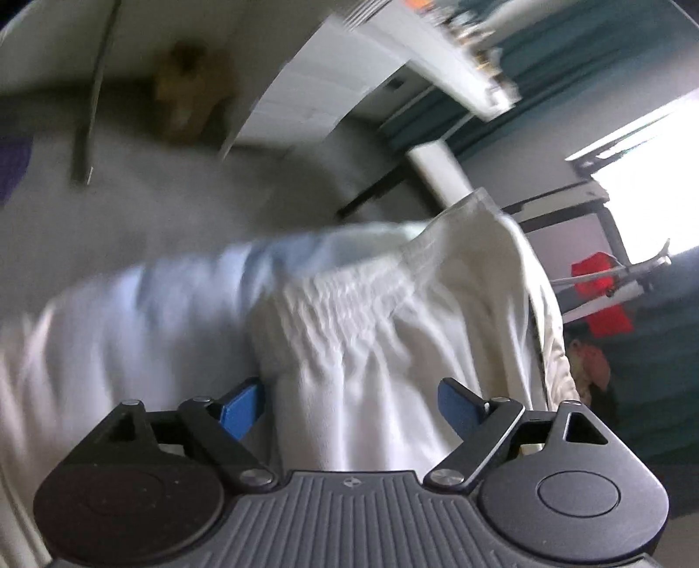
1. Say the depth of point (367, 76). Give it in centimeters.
around 90 centimeters
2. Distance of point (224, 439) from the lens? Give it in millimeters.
around 76 millimeters
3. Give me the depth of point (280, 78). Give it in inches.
around 30 inches
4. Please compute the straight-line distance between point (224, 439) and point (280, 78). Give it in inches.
around 39 inches
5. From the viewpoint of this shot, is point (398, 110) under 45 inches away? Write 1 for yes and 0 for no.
0
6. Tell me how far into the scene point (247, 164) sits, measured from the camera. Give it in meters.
around 1.12 meters
